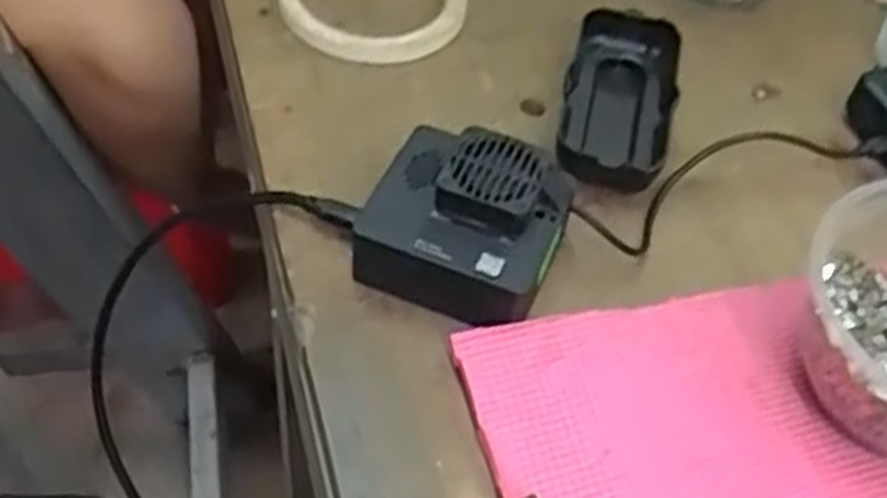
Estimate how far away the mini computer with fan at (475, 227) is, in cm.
43.1
